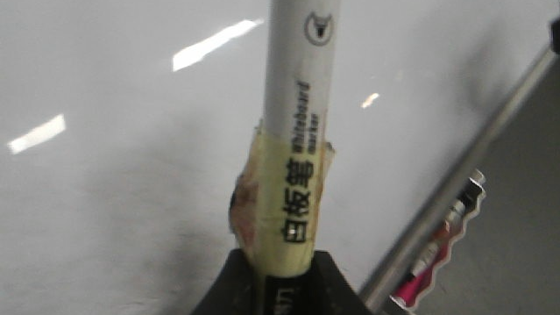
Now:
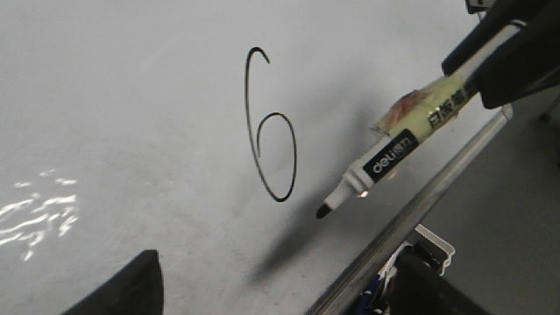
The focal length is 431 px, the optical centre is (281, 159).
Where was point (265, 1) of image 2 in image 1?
out of view
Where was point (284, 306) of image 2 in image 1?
hidden
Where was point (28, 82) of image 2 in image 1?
out of view
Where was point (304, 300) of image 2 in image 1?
hidden
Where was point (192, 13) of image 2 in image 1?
out of view
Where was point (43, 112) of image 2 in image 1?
out of view
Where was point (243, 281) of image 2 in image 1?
hidden
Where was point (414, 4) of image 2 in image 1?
out of view
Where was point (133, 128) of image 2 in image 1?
[122, 130]
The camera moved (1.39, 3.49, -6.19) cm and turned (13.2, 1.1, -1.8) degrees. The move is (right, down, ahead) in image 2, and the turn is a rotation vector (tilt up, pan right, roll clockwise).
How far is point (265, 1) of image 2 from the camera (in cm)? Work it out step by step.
Match in image 1: out of view, so can't triangulate
Estimated depth ≈ 26.5 cm
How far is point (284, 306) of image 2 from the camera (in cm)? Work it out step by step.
Match in image 1: hidden, so can't triangulate
Estimated depth ≈ 25.1 cm
